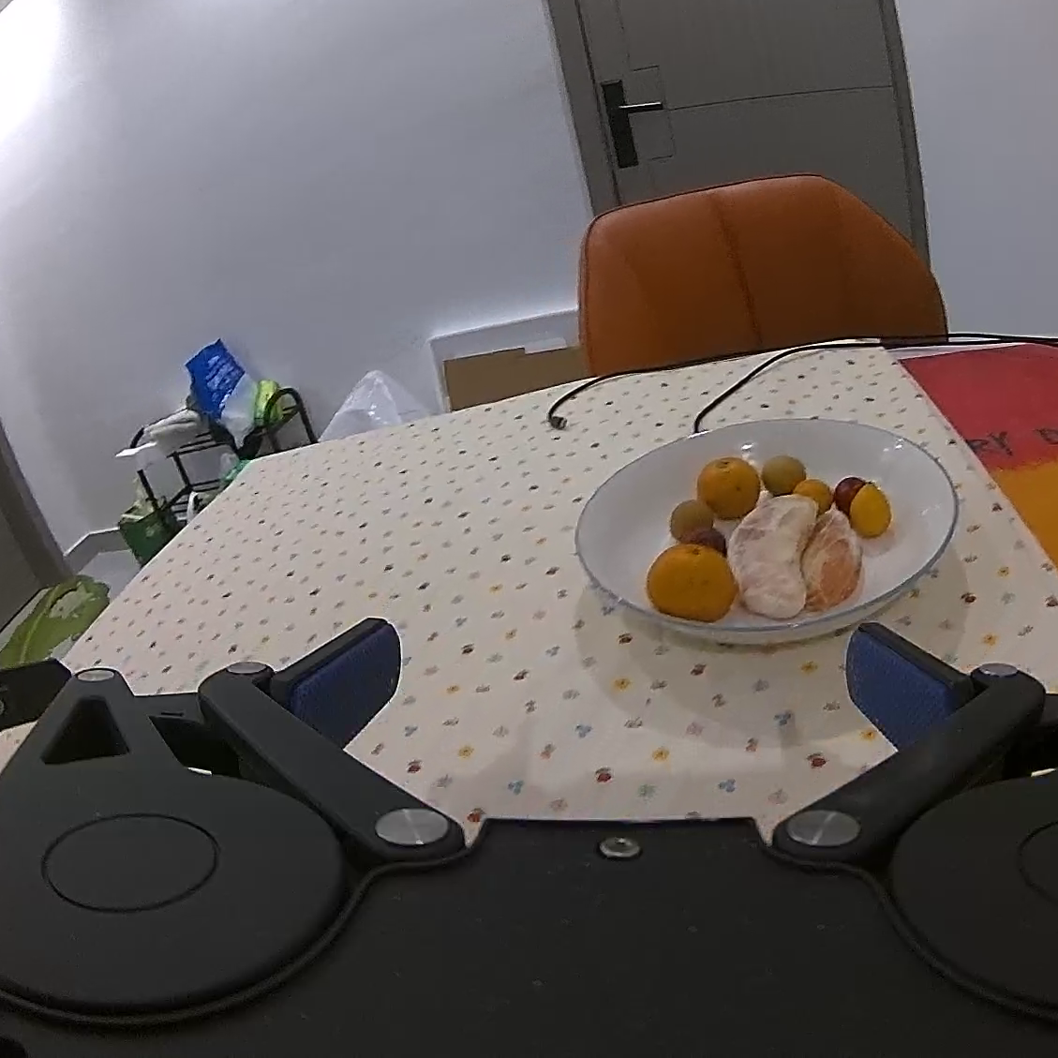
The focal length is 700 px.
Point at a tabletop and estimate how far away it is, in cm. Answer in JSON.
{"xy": [450, 551], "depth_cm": 47.3}
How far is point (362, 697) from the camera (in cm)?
11.2
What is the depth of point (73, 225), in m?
1.769
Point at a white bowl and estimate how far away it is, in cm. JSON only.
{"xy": [919, 485], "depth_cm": 37.4}
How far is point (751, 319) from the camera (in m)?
0.859
